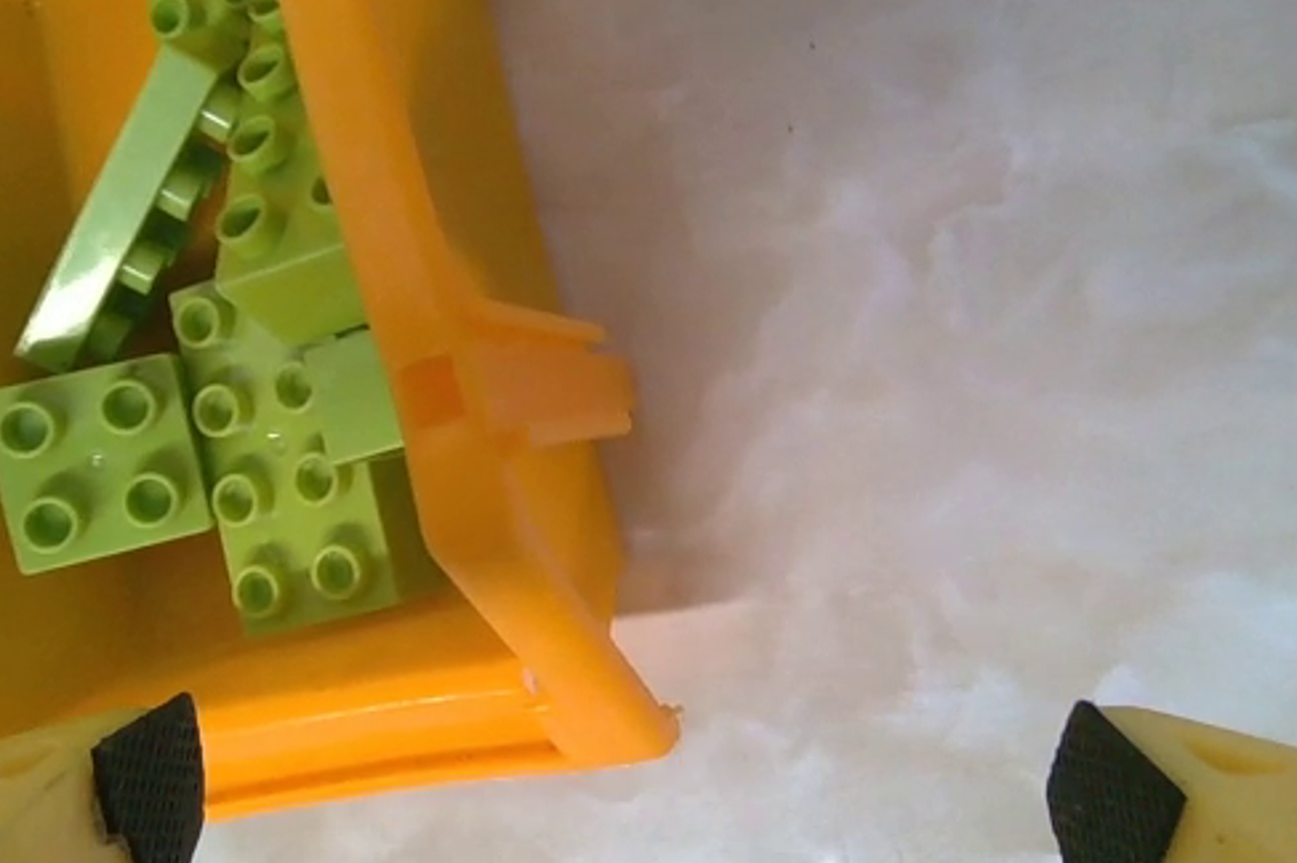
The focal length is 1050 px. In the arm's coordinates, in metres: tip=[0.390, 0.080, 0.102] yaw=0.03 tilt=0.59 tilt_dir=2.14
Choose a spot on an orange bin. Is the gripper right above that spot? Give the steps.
Orange bin: pixel (336, 35)
Spot straight below the gripper: (789, 594)
Gap right in the picture ≈ -0.037 m
Gap up in the picture ≈ 0.074 m
Picture right, in the arm's axes = (cos(yaw), sin(yaw)) = (cos(0.03), sin(0.03)) = (1.000, 0.030)
Picture up, in the arm's axes = (-sin(yaw), cos(yaw)) = (-0.030, 1.000)
Move = gap right × picture right + gap up × picture up = -0.037 × (1.000, 0.030) + 0.074 × (-0.030, 1.000) = (-0.039, 0.073) m
Target = tip + move = (0.390, 0.080) + (-0.039, 0.073) = (0.351, 0.153) m
Length of the move = √((-0.039)² + 0.073²) = 0.083 m
Lined up (within 0.02 m)? 0.083 ≥ 0.02, so no
